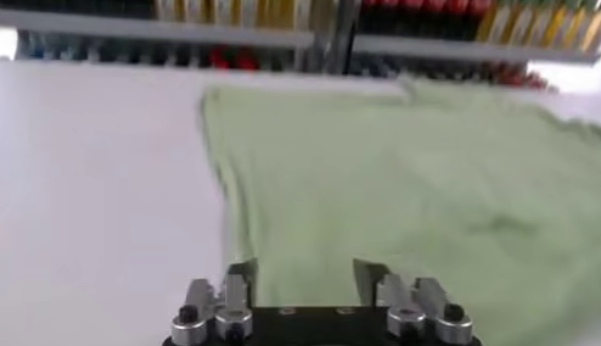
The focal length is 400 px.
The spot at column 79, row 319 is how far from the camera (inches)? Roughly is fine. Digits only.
10
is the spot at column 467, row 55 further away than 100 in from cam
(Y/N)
N
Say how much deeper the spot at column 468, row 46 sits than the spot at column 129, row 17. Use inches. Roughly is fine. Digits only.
9
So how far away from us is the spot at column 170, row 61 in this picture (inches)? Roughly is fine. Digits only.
47
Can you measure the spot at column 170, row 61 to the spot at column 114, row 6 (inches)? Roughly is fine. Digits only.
9
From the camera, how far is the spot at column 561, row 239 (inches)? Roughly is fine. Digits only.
15
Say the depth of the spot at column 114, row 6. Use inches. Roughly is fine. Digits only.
40
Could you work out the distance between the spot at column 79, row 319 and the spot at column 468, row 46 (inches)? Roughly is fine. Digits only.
50
